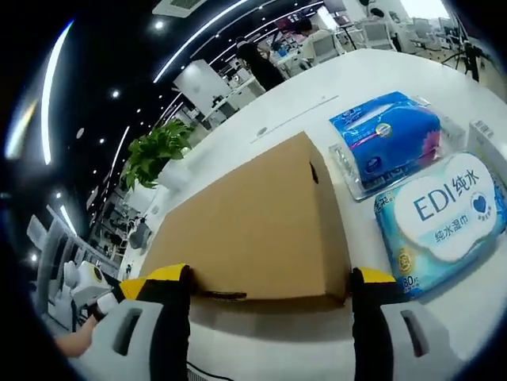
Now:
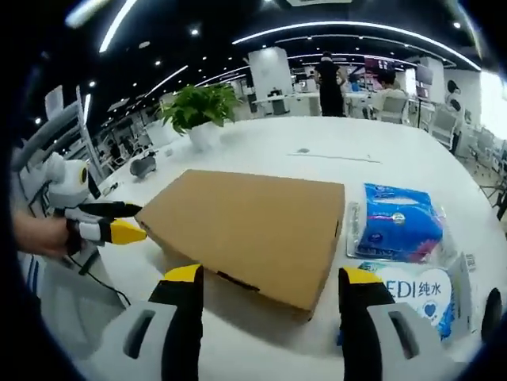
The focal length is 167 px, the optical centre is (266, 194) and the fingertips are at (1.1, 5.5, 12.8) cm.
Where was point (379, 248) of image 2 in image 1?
[385, 173]
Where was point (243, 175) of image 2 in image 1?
[213, 184]
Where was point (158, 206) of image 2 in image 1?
[154, 256]
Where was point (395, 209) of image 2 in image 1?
[375, 122]
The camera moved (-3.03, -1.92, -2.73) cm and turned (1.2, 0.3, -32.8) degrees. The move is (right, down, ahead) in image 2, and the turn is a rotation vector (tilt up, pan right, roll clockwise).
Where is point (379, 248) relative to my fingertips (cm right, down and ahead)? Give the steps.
In image 1: (385, 173)
Lens distortion: too large to triangulate
Depth ~ 18.6 cm
Right of the camera ~ 15.9 cm
Down from the camera ~ 7.7 cm
From the fingertips = (right, down, depth) - fingertips = (15.9, 7.7, 18.6) - (1.1, 5.5, 12.8) = (14.8, 2.2, 5.8) cm
Would the fingertips close on that exact spot? no
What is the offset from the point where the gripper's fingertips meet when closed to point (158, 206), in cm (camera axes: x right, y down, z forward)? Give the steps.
In image 1: (154, 256)
Lens distortion: too large to triangulate
Depth ~ 22.6 cm
Right of the camera ~ -17.1 cm
Down from the camera ~ 2.0 cm
From the fingertips = (right, down, depth) - fingertips = (-17.1, 2.0, 22.6) - (1.1, 5.5, 12.8) = (-18.2, -3.5, 9.8) cm
Would the fingertips close on that exact spot? no
